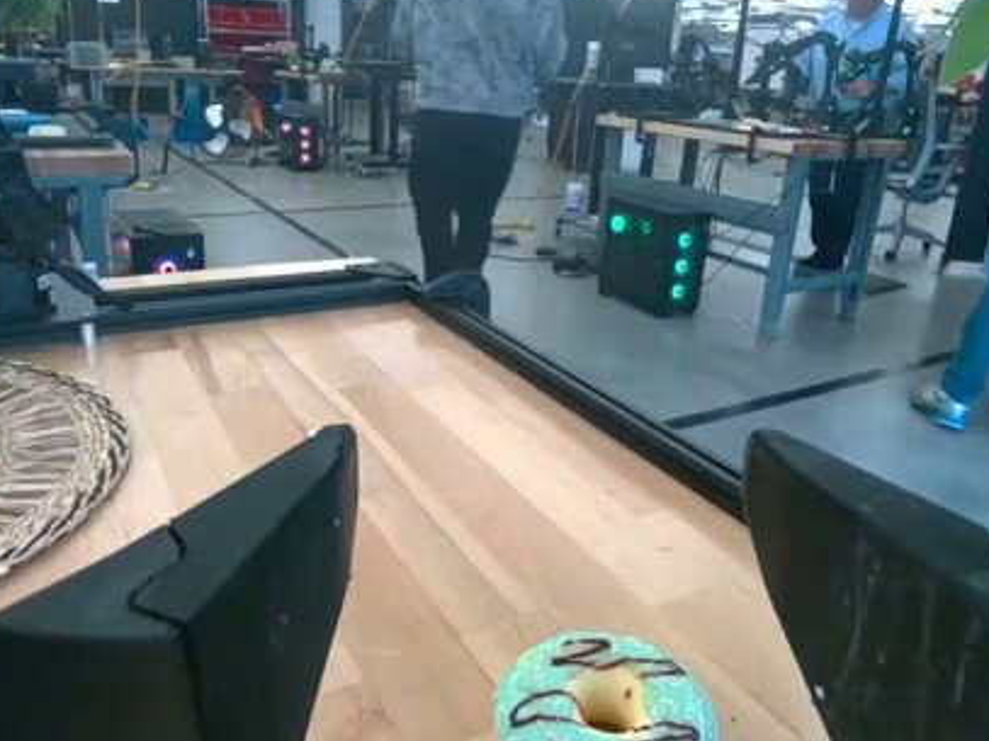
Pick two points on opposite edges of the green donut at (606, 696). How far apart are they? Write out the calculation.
Real span ≈ 8.0 cm
Opposite edges: (494, 705), (710, 705)
Apparent span = 710 - 494 = 216 px
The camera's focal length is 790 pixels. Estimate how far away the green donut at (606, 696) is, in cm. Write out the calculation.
Depth = focal length * real span / apparent span = 790 * 8.0 / 216 = 29.3 cm
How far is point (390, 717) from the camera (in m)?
0.31
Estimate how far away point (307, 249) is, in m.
3.98
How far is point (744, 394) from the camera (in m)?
3.00
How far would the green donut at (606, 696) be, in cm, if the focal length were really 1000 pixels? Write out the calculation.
Depth = focal length * real span / apparent span = 1000 * 8.0 / 216 = 37.0 cm
